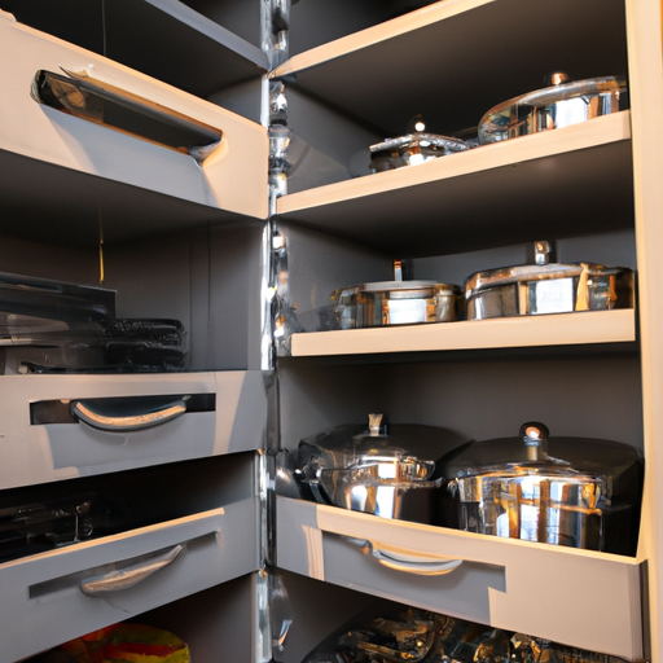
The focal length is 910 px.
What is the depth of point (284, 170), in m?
1.43
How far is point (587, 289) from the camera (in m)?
1.15
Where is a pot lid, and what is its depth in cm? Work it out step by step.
Location: (376, 446)
Edge pixels: (298, 451), (464, 439)
Size in pixels = sqrt((464 - 298)^2 + (451 - 439)^2) = 166 px
Real size ≈ 25.1 cm
Depth = focal length * real size / size in pixels = 910 * 25.1 / 166 = 137.6 cm
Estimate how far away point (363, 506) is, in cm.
129.6
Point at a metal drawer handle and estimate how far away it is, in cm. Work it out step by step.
Location: (130, 415)
Edge pixels: (73, 413), (185, 411)
Size in pixels = sqrt((185 - 73)^2 + (413 - 411)^2) = 112 px
Real size ≈ 14.6 cm
Depth = focal length * real size / size in pixels = 910 * 14.6 / 112 = 118.6 cm
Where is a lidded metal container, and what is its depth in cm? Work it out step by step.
Location: (550, 490)
Edge pixels: (444, 474), (639, 500)
Size in pixels = sqrt((639 - 444)^2 + (500 - 474)^2) = 197 px
Real size ≈ 25.1 cm
Depth = focal length * real size / size in pixels = 910 * 25.1 / 197 = 115.9 cm
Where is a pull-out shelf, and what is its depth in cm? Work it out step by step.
Location: (474, 334)
Edge pixels: (293, 345), (635, 324)
Size in pixels = sqrt((635 - 293)^2 + (345 - 324)^2) = 343 px
Real size ≈ 44.6 cm
Depth = focal length * real size / size in pixels = 910 * 44.6 / 343 = 118.3 cm
